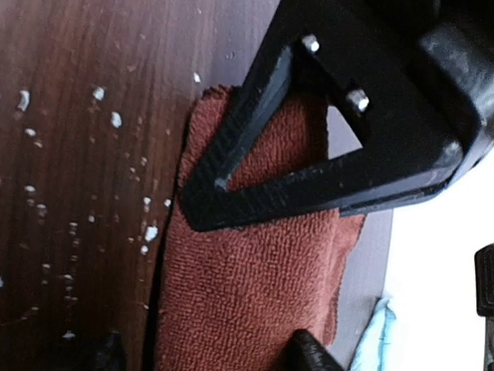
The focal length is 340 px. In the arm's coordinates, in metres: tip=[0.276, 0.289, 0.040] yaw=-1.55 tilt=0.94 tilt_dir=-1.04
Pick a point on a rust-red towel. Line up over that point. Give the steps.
Rust-red towel: pixel (240, 288)
Going straight down, the gripper lands at: (190, 341)
Gap right in the image ~ 0.012 m
Gap up in the image ~ 0.017 m
Image right, in the arm's axes = (cos(yaw), sin(yaw)) = (cos(-1.55), sin(-1.55)) = (0.021, -1.000)
Image up, in the arm's axes = (-sin(yaw), cos(yaw)) = (1.000, 0.021)
Move = gap right * image right + gap up * image up = 0.012 * (0.021, -1.000) + 0.017 * (1.000, 0.021) = (0.017, -0.012) m
New position = tip + move = (0.276, 0.289) + (0.017, -0.012) = (0.293, 0.277) m
Length of the move = sqrt(0.017**2 + (-0.012)**2) = 0.021 m
Lined up before moving (within 0.02 m)? 0.021 >= 0.02, so no
